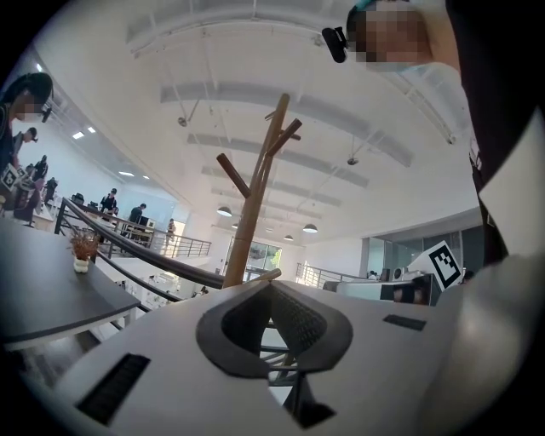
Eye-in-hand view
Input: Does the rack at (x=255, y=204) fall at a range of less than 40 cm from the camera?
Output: Yes
